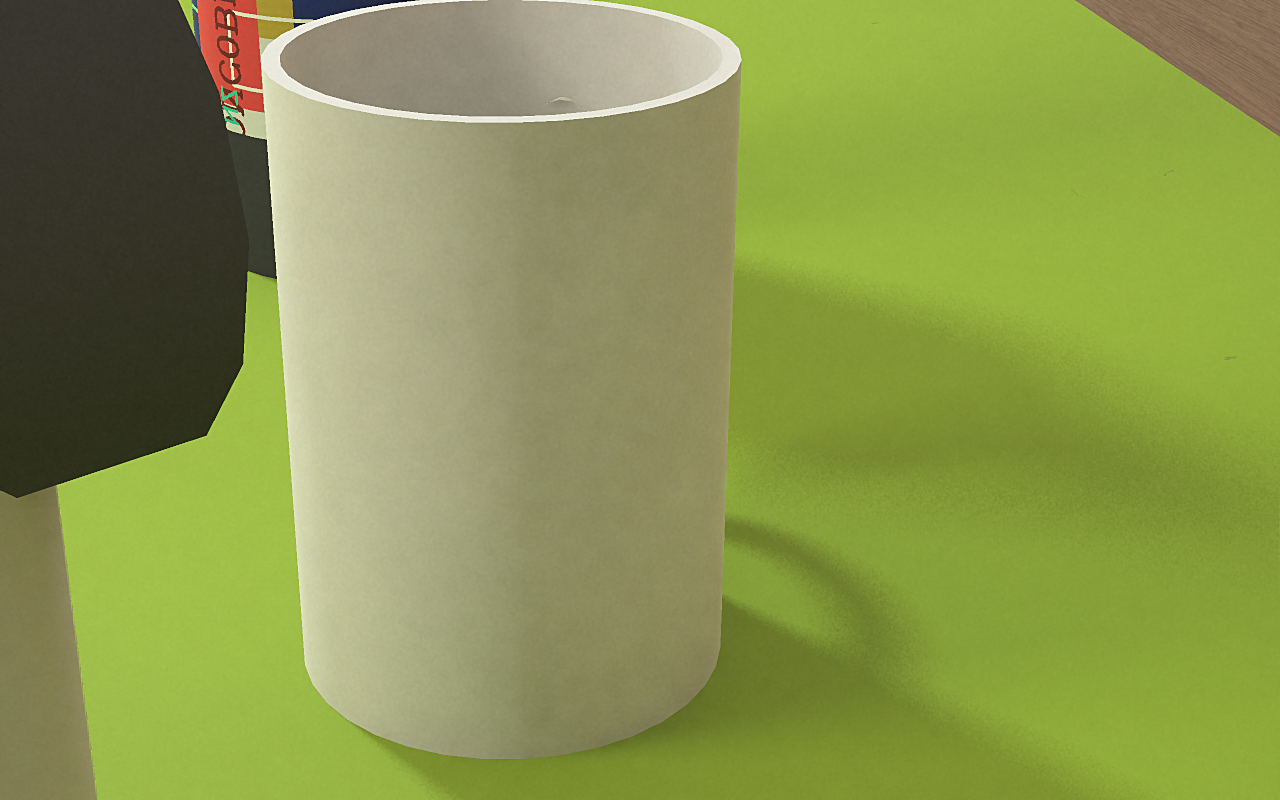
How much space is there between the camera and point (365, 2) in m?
0.493

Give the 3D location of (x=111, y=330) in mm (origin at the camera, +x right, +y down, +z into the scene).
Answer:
(-46, -6, 168)

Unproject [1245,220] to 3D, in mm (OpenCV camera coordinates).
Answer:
(184, -54, 583)

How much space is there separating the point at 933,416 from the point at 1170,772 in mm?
142

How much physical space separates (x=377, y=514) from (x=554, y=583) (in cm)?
3.1

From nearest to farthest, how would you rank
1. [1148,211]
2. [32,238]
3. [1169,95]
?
[32,238]
[1148,211]
[1169,95]

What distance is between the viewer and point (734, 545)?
1.307 feet

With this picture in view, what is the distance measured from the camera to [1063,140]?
65.4cm

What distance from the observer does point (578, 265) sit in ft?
0.964

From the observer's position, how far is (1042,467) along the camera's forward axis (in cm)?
43.2

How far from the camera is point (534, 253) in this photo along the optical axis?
291 millimetres

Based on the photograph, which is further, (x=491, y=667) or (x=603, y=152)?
(x=491, y=667)

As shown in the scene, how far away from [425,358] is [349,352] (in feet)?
0.047

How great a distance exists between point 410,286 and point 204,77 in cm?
12.6

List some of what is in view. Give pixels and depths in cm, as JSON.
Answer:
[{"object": "mug", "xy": [506, 363], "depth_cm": 29.8}]

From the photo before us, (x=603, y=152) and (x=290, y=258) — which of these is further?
(x=290, y=258)

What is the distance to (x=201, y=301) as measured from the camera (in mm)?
173

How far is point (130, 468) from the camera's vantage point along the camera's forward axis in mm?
426
